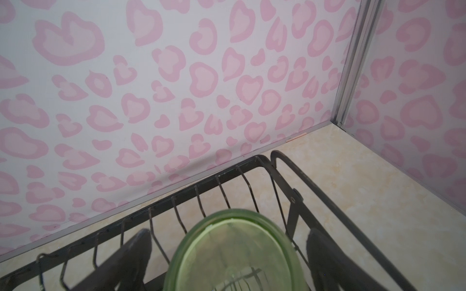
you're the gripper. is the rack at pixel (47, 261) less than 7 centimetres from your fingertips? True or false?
False.

